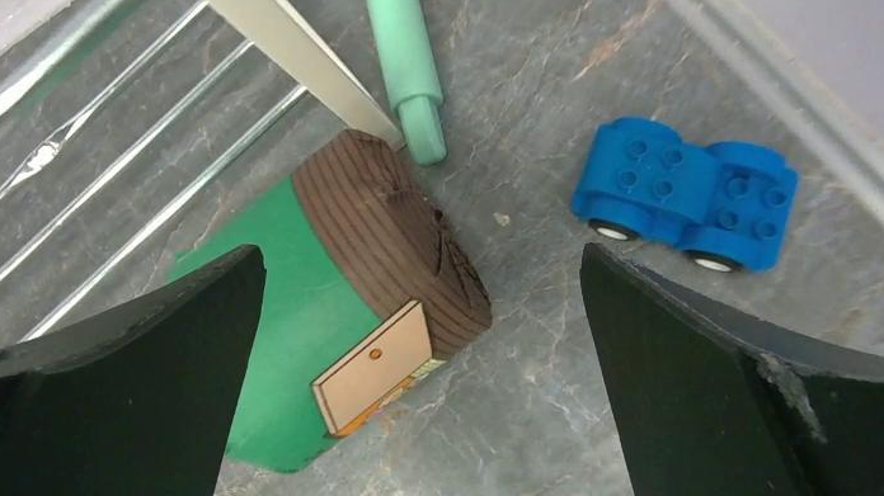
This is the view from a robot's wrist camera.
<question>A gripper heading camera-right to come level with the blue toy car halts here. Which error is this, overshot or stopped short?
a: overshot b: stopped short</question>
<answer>b</answer>
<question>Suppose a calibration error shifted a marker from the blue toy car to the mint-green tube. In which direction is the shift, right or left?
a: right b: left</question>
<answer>b</answer>
